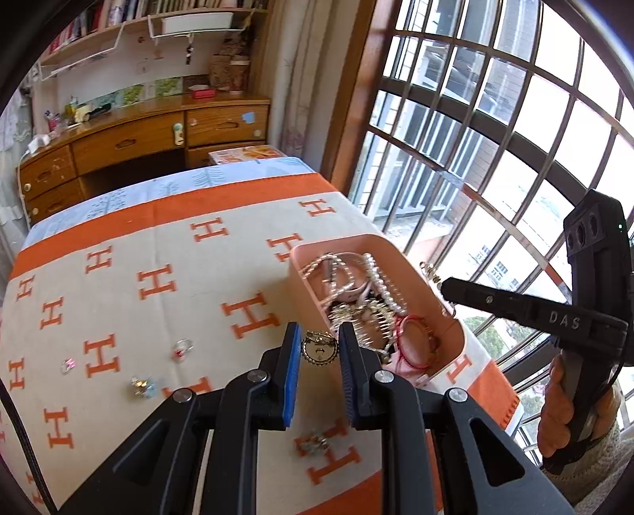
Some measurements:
Question: Is pixel (341, 137) out past 30 cm from the camera?
Answer: yep

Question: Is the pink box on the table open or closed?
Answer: The pink box is open, with the jewelry inside showing.

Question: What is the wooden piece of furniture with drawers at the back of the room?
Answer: A desk

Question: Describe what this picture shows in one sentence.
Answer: A gripper holds a small round ornament over a table with an H-patterned cover and a pink box of jewelry, beside a large barred window and a wooden desk, while a hand grips a black handle on the right.

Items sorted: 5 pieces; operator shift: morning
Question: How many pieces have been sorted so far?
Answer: 5 pieces

